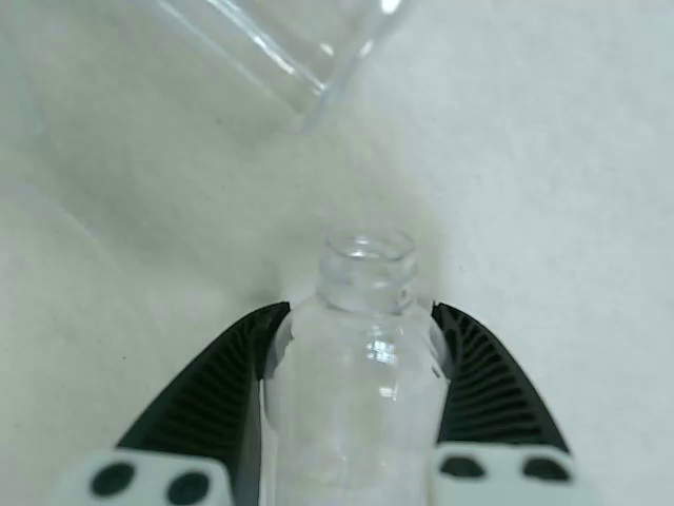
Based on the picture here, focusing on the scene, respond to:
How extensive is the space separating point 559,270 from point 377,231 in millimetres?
49

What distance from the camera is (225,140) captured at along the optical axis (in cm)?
11.1

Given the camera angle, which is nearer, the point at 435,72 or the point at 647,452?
the point at 435,72

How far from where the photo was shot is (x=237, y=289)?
127 mm

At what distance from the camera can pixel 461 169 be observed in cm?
11.3

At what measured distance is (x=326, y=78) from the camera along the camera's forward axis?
0.106m

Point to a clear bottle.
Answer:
(362, 358)

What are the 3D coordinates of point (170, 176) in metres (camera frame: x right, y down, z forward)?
(-0.043, -0.019, 0.115)

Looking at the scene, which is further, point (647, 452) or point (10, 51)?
point (647, 452)

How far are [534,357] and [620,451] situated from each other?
0.157 ft

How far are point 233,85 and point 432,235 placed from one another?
59 millimetres

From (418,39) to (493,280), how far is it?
62 millimetres

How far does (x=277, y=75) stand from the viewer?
10.6 cm

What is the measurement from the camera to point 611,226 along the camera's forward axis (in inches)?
4.67

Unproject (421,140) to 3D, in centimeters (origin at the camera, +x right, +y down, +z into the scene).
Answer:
(1.8, -2.6, 11.1)

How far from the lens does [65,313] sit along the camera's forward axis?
0.429 ft

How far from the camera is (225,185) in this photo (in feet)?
0.380
